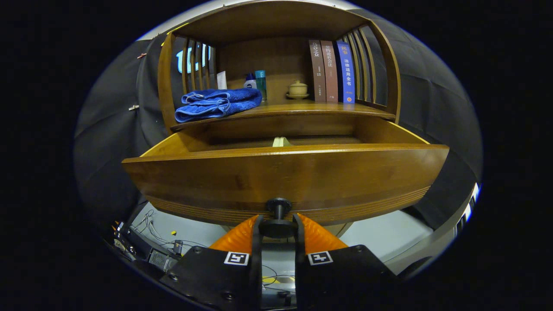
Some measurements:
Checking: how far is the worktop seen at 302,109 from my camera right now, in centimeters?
The depth is 24.8 cm.
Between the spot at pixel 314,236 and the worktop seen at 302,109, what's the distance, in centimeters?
Roughly 23.9 cm in a straight line.
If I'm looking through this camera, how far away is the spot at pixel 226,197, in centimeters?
I'd say 13.8 cm.
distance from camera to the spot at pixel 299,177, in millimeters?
About 123 mm.
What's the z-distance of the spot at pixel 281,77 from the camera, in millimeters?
It's 471 mm away.
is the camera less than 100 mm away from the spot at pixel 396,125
No
